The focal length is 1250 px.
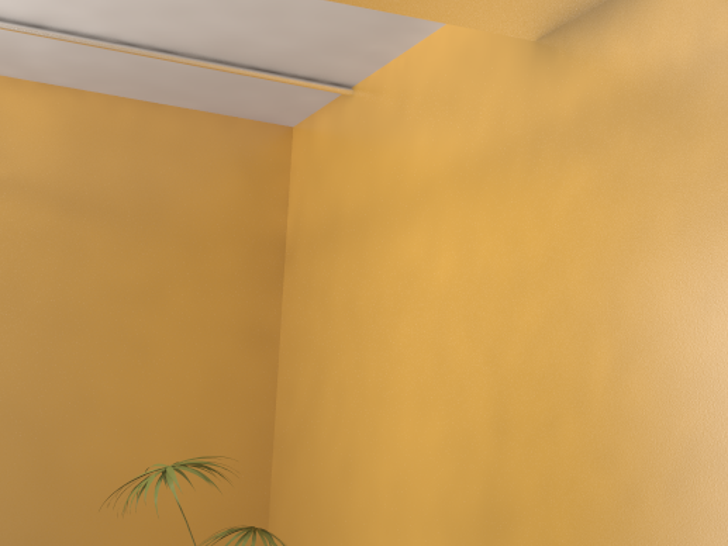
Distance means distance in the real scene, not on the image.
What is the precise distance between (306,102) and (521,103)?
108 inches

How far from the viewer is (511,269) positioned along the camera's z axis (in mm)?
6242

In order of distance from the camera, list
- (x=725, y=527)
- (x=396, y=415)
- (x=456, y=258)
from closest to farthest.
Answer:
(x=725, y=527), (x=456, y=258), (x=396, y=415)

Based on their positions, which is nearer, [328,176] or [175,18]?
[175,18]

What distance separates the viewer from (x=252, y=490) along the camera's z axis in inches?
351

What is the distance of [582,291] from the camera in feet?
18.5

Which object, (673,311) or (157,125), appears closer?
(673,311)

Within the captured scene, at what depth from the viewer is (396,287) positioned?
744 centimetres

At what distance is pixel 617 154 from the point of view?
18.2 ft

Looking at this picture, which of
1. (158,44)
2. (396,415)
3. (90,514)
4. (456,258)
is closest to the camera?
(456,258)

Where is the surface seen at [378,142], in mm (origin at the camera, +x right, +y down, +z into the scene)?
(87, -815, 7954)

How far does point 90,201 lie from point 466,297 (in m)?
3.28

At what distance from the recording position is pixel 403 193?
7517 millimetres

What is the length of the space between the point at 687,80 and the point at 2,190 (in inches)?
198

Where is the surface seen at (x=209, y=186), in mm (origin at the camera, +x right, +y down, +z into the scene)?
(-1124, -624, 9098)

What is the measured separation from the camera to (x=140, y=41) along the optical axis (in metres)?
7.80

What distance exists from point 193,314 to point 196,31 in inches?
86.7

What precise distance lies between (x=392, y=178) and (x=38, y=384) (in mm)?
2816

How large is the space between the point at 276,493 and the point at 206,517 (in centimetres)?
53

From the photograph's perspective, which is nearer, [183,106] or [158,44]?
[158,44]

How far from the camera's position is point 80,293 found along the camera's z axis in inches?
339

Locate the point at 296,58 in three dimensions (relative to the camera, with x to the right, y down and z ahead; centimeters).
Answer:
(-43, -134, 795)

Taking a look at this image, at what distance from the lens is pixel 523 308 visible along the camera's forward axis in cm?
610
